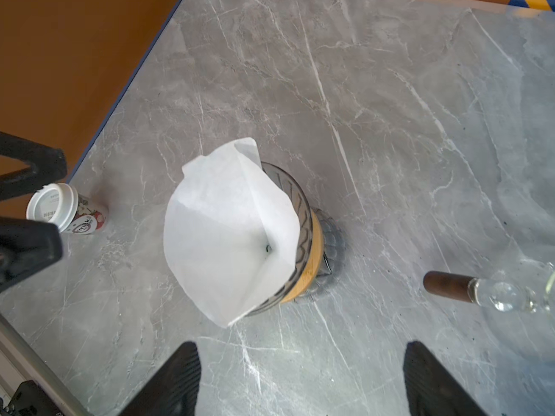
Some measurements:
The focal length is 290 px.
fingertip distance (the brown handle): 20.8 cm
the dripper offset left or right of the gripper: right 0.3 cm
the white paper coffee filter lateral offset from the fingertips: left 6.3 cm
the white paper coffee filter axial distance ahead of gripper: 13.5 cm
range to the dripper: 19.9 cm
